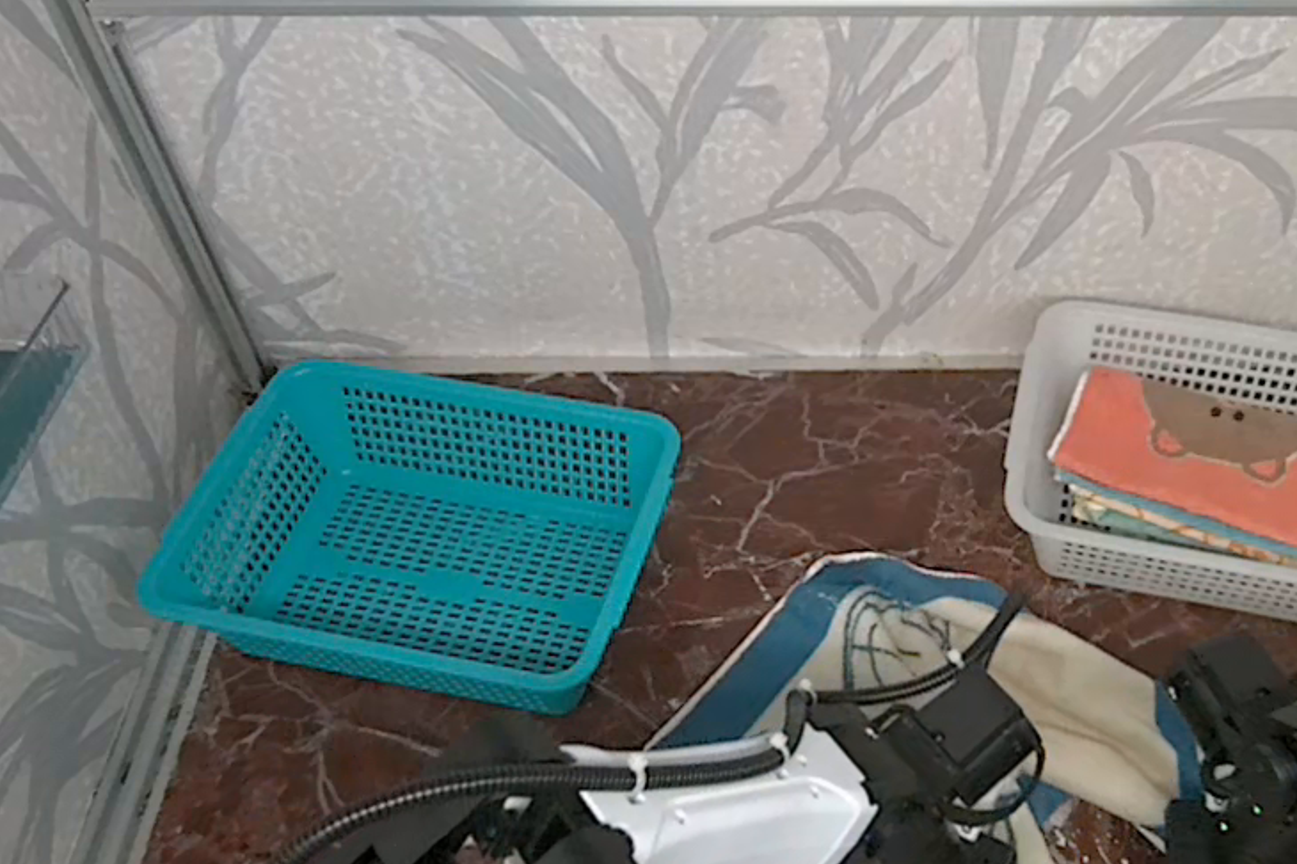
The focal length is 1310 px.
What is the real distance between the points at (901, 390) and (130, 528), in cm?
68.1
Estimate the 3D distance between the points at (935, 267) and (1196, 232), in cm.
23.8
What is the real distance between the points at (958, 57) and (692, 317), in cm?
36.1
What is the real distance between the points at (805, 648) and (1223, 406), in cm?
42.8
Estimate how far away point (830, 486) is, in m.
1.164
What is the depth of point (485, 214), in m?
1.155
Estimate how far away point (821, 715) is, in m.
0.684
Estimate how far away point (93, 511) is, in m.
1.040
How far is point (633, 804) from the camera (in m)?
0.533
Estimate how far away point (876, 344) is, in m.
1.288
